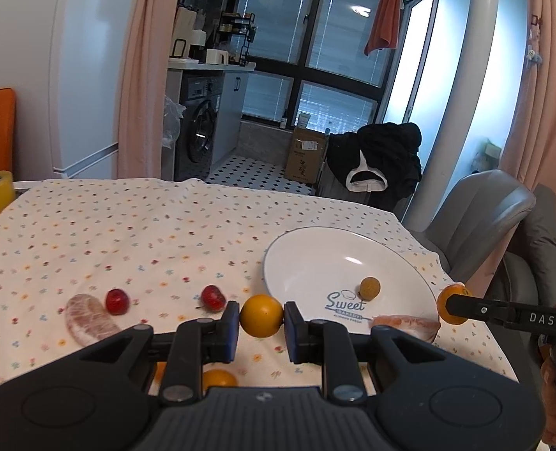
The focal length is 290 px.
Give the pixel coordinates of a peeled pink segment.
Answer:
(408, 323)

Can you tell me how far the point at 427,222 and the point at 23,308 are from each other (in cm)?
144.0

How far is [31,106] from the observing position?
62.8 cm

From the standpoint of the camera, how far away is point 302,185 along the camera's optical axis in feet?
8.368

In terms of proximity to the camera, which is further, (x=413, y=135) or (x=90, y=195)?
(x=413, y=135)

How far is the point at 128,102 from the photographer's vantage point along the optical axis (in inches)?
38.51

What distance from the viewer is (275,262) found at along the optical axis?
31.1cm

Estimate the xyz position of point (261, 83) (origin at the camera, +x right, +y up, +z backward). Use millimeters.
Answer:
(-151, 1412, -2624)

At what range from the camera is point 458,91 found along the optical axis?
1002 millimetres

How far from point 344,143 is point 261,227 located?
0.917 metres

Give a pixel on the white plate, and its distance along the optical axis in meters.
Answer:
[305,256], 0.351 meters

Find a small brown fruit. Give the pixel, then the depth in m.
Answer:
[369,286], 0.322 m

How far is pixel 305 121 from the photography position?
2659mm

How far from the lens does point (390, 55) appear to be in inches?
87.16

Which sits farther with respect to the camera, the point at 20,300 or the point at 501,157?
the point at 501,157

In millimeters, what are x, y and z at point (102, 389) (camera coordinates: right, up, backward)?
(-41, -38, -50)

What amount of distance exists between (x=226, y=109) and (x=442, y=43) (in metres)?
1.688

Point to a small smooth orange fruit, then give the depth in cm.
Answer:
[262,315], 13.5 cm

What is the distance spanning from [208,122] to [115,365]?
2.031 meters

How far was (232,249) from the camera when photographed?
0.360 m

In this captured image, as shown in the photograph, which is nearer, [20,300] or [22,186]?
[20,300]
